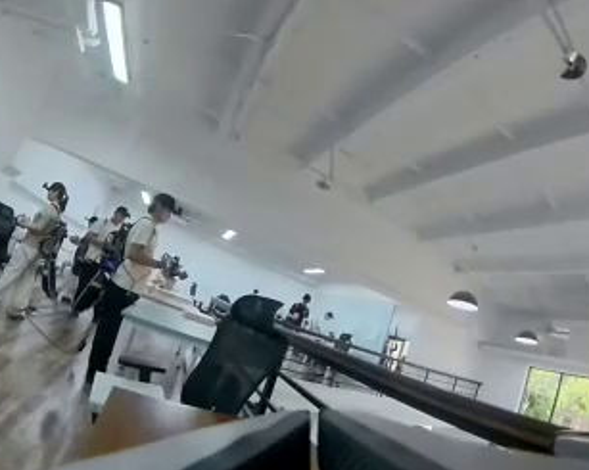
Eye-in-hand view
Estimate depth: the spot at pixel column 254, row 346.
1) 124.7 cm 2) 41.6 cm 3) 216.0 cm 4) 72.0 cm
1
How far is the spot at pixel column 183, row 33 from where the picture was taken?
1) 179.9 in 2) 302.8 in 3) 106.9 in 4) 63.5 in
3
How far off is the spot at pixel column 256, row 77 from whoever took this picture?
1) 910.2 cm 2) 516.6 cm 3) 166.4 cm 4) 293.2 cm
4
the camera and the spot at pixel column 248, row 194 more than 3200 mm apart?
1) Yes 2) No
1
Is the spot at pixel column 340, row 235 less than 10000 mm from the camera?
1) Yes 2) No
1
